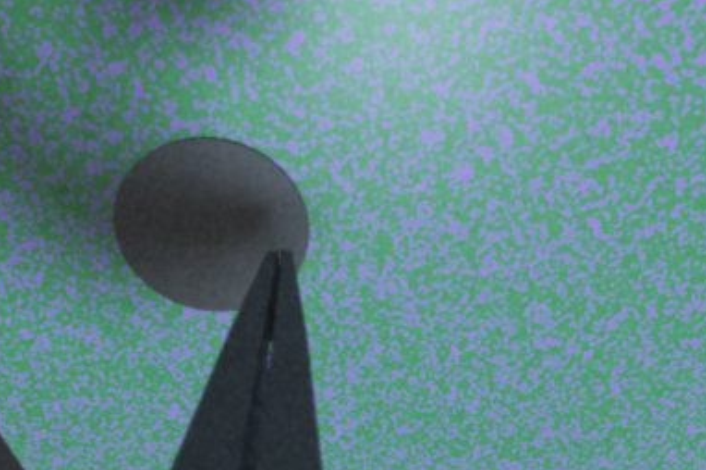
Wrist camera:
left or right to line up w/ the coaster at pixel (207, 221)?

Left.

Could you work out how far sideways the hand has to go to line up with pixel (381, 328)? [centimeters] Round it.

Right by 5 cm.

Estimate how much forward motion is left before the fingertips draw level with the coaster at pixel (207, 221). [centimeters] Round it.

5 cm.

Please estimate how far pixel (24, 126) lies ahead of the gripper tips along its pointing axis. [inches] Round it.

2 in.

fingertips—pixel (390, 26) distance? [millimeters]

108 mm.

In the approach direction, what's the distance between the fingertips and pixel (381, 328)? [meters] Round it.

0.05 m.

